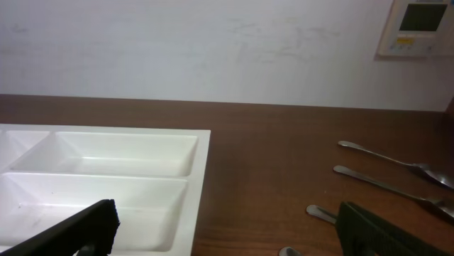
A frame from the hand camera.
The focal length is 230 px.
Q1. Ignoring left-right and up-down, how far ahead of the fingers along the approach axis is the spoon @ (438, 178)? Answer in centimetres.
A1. About 23.4 cm

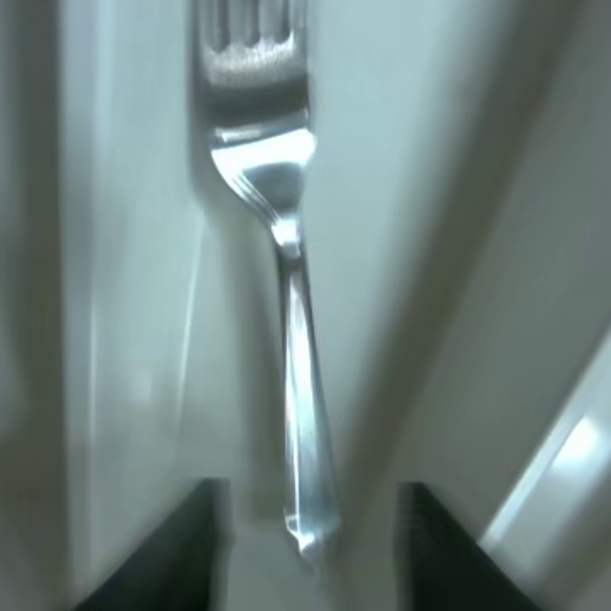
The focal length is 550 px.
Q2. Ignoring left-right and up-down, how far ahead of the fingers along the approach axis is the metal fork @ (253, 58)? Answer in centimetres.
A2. About 6.0 cm

